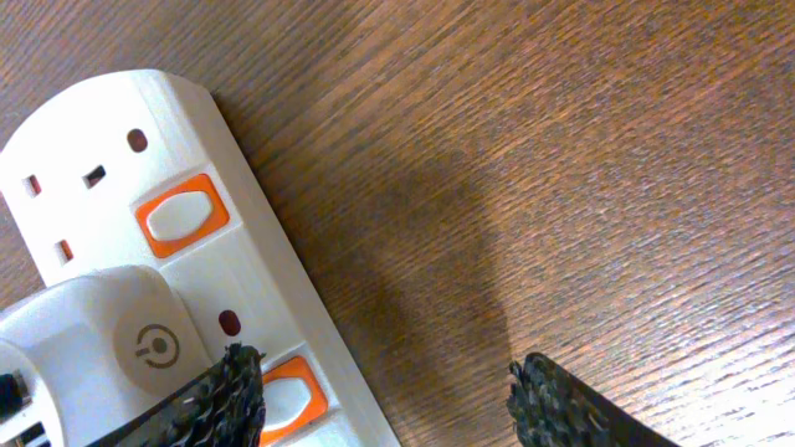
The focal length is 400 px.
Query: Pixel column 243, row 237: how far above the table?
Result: 2.5 centimetres.
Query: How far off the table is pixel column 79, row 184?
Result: 3.0 centimetres.
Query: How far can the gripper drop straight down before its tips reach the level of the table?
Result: 2.3 centimetres.
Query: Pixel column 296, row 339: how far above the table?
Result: 2.3 centimetres.
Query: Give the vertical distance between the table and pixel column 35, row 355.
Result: 6.1 centimetres.
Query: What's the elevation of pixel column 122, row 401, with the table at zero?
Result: 5.5 centimetres.
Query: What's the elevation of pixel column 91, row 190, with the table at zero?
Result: 3.0 centimetres.
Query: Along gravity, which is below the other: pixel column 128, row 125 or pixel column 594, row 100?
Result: Pixel column 594, row 100.
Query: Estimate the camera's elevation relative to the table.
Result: 11.3 centimetres.
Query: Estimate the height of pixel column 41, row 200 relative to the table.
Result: 3.0 centimetres.
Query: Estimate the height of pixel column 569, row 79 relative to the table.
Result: 0.0 centimetres.
